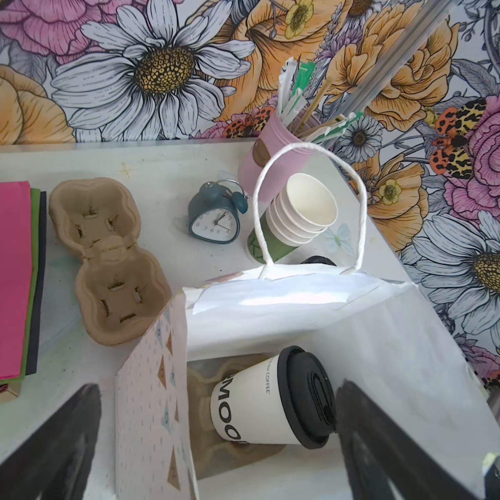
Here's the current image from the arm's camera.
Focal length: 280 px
Query: Making a collage where they overlap and the real depth order is kept, which of the teal alarm clock or the coffee cup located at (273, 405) goes behind?
1. the coffee cup
2. the teal alarm clock
Result: 2.
Query: Suppose a cable pulls the coffee cup and the teal alarm clock toward the lens at the same speed. Does the teal alarm clock arrive first?
1. no
2. yes
Result: 1.
